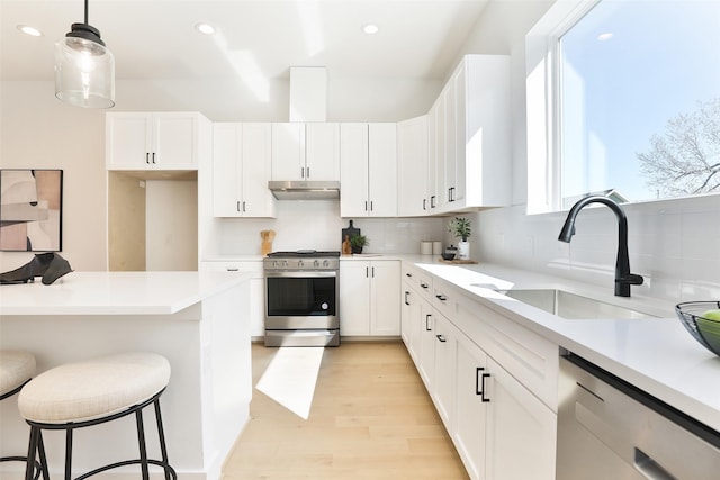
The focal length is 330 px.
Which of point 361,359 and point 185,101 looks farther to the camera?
point 185,101

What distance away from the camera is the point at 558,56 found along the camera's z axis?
201 cm

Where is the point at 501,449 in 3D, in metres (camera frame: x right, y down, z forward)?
(0.47, 0.70, 1.11)

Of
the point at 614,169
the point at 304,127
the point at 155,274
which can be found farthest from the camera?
the point at 304,127

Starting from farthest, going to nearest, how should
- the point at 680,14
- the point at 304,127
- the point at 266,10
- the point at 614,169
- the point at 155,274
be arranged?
the point at 304,127, the point at 266,10, the point at 155,274, the point at 614,169, the point at 680,14

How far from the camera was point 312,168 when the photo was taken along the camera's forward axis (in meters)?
3.56

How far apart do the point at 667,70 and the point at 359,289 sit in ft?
8.81

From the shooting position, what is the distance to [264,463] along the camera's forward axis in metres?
1.64

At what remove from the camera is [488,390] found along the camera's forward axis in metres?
1.22

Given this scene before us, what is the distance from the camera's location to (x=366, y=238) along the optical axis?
3.90m

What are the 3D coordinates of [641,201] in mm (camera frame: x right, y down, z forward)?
(1087, -148, 1279)

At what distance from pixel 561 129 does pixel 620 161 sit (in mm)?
547

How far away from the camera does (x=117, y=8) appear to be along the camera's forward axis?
2709 millimetres

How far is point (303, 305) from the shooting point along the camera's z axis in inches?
130

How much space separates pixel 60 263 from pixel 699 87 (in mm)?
2690

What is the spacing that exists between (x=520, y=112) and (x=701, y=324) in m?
1.90

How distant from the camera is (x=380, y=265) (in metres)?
3.39

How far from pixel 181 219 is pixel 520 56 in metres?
3.76

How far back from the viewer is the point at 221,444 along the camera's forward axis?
1587mm

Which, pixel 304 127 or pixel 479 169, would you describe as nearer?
pixel 479 169

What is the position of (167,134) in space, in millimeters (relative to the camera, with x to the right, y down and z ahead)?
(-1938, -1062, 3332)

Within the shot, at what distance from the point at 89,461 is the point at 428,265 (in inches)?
82.9

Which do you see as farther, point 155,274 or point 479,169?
point 479,169
